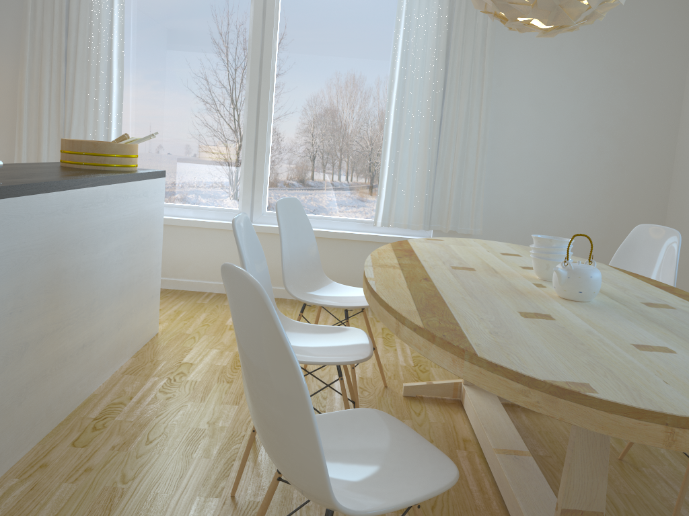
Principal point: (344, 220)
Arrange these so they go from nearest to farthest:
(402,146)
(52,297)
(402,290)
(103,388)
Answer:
(402,290), (52,297), (103,388), (402,146)

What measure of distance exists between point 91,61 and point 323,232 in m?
2.06

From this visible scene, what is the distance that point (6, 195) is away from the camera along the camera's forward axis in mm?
1835

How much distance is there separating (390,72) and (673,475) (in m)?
3.00

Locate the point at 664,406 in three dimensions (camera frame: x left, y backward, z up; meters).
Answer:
(-0.58, -1.08, -0.34)

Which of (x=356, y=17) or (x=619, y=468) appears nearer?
(x=619, y=468)

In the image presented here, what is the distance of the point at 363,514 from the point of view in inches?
43.1

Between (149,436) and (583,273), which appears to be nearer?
(583,273)

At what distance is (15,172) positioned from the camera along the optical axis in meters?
2.37

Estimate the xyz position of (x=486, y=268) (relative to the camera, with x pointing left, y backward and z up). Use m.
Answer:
(-0.56, -2.34, -0.19)

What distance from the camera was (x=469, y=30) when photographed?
165 inches

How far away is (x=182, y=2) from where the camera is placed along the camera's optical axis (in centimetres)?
436

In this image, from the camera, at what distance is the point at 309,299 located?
270cm

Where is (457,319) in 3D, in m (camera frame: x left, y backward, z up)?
(-0.29, -1.55, -0.26)

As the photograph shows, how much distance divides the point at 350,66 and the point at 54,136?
2205mm

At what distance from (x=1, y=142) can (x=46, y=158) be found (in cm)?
40

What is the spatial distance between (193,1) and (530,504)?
3912 mm

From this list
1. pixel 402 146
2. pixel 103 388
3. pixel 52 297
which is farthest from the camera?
pixel 402 146

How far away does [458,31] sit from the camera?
13.8 feet

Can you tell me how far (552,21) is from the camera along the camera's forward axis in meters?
1.95

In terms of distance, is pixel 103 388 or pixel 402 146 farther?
pixel 402 146

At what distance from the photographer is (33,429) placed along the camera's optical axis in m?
2.12

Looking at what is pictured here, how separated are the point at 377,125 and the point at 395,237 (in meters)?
0.84
